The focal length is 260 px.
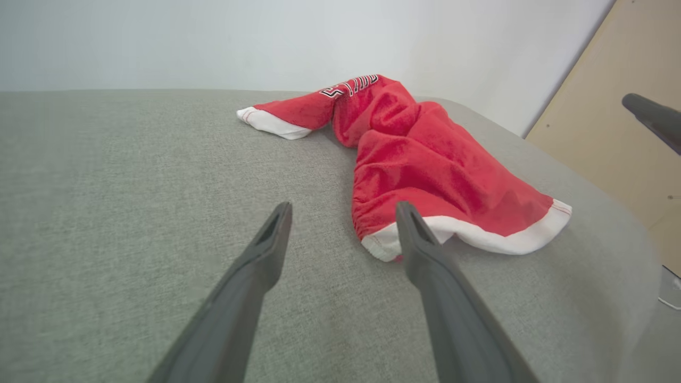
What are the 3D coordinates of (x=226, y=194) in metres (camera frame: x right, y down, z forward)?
(-0.084, -0.006, 0.189)

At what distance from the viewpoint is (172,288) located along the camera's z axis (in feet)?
0.44

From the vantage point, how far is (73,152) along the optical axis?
185mm

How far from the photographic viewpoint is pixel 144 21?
391mm

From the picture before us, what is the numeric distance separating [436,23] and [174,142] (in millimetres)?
700

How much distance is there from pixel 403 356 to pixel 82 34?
59.3 centimetres

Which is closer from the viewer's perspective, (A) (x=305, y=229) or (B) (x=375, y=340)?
(B) (x=375, y=340)

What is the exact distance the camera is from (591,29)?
0.95 meters

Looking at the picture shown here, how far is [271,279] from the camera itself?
3.41 inches

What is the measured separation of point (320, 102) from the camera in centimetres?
24.0

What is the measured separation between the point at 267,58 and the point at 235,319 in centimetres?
56.8

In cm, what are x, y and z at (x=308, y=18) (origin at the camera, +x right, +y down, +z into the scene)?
(-6.4, -36.9, 50.5)

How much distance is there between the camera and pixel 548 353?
0.565 ft

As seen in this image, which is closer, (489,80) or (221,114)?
(221,114)

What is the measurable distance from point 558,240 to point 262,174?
304 mm

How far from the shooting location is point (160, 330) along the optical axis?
4.76 inches

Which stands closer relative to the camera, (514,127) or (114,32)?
(114,32)
